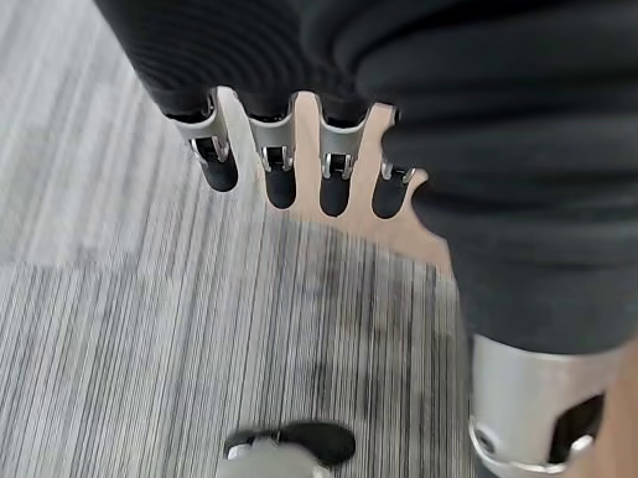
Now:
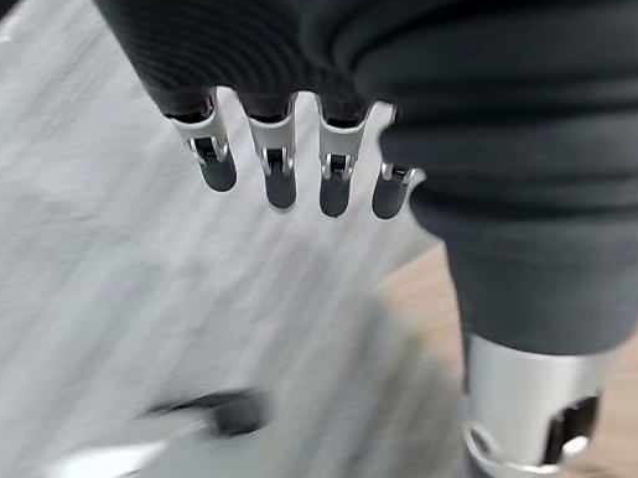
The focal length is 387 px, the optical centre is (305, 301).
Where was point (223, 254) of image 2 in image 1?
[115, 228]
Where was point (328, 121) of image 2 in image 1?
on the gripper
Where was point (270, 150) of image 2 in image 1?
on the gripper
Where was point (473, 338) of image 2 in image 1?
on the gripper
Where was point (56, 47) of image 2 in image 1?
out of view
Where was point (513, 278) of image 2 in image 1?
on the gripper
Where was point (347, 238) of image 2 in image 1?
hidden
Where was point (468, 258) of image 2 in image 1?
on the gripper
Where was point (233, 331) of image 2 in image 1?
[152, 294]
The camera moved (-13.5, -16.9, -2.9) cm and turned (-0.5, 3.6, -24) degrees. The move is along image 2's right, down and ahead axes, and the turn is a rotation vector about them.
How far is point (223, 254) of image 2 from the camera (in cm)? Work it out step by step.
In image 1: (115, 228)
Lens distortion: small
With the camera's turn undone = (115, 228) rotated by (0.5, -3.6, 24) degrees = (133, 144)
Disparity in y = 144 − 254 = -110 px
Pixels from centre = 144 − 301 = -157 px
Depth = (focal length × move down − pixels from centre × move ahead) ÷ disparity = (387 × (-16.9) − (-157) × (-2.9)) ÷ (-110) = (-6540.3 − 455.3) ÷ (-110) = -6995.6 ÷ (-110) = 63.6 cm
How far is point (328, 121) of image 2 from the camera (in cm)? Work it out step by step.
In image 1: it moves with the camera, so can't triangulate
Depth ≈ 14.7 cm
